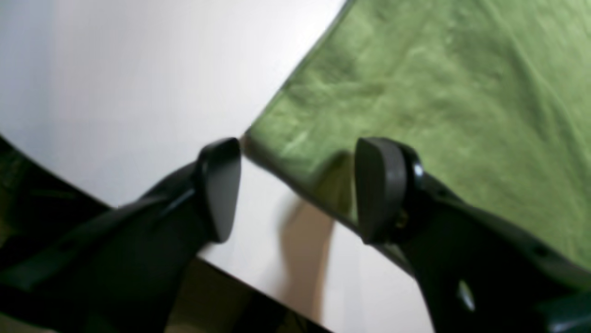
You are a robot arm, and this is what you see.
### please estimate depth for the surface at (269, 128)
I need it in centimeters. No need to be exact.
approximately 12 cm

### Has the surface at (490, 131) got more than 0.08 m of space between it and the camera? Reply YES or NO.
YES

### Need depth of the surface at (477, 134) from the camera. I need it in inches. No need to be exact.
approximately 6 in

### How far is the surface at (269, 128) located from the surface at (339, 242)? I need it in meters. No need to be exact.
approximately 0.07 m

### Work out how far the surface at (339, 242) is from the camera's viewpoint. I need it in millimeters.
approximately 135 mm

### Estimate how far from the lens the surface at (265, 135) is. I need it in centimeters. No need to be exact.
approximately 12 cm

